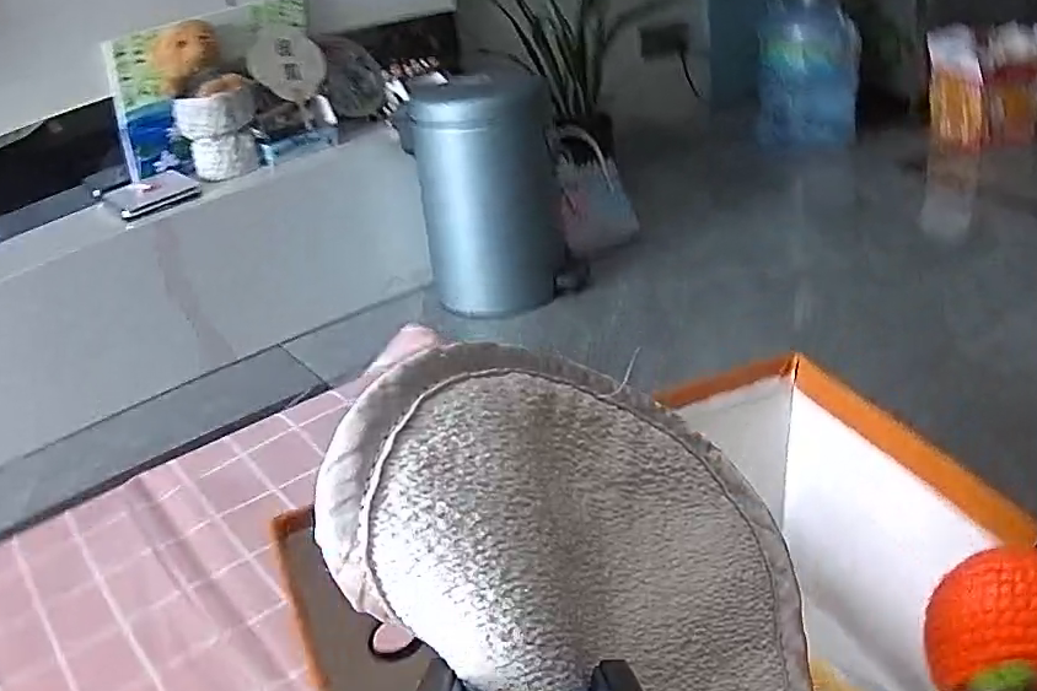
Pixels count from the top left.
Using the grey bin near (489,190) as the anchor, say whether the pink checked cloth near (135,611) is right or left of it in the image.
Left
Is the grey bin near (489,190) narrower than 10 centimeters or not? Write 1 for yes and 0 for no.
0
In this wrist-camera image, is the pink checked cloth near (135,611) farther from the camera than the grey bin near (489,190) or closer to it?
Closer
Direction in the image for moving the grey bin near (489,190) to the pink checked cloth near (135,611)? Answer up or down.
Down
